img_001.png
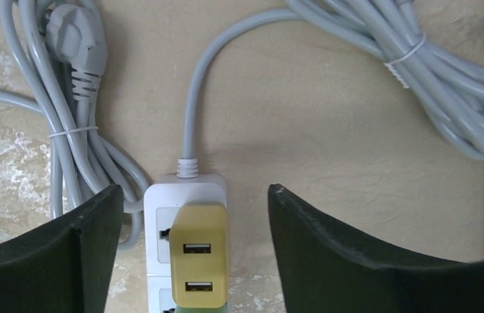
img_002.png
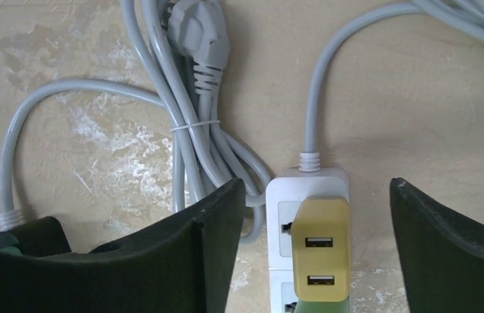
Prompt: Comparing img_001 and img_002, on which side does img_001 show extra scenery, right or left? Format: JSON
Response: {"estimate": "right"}

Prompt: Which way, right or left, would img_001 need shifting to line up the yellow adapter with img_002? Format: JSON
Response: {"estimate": "right"}

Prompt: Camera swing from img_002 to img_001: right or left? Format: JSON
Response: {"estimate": "right"}

